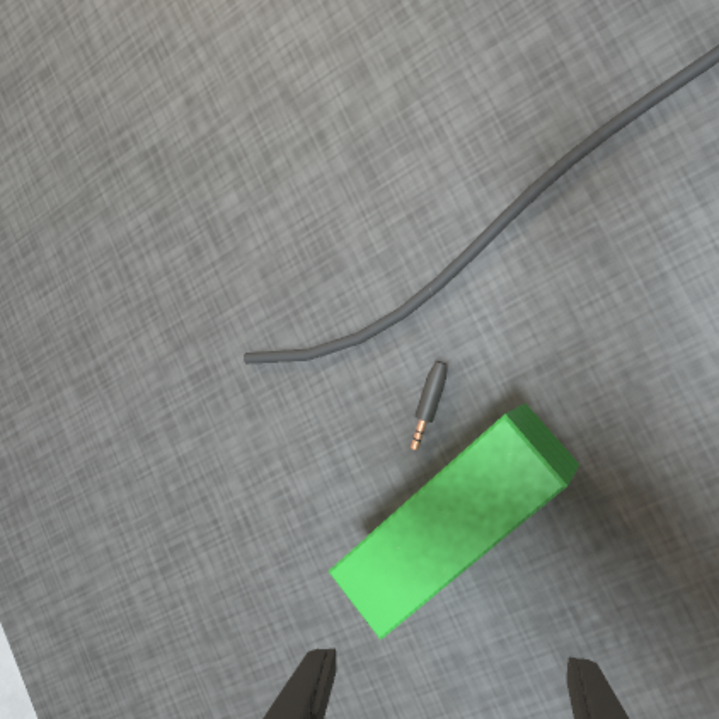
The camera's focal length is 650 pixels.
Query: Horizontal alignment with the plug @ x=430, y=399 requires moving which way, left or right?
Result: left
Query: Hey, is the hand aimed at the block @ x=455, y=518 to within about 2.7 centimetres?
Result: yes
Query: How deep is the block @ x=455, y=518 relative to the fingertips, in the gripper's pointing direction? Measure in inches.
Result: roughly 3.4 inches
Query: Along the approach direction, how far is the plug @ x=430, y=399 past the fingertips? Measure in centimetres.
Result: roughly 13.2 centimetres
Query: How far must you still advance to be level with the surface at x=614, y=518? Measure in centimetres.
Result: roughly 10.9 centimetres
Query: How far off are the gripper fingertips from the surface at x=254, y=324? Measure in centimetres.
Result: roughly 20.0 centimetres
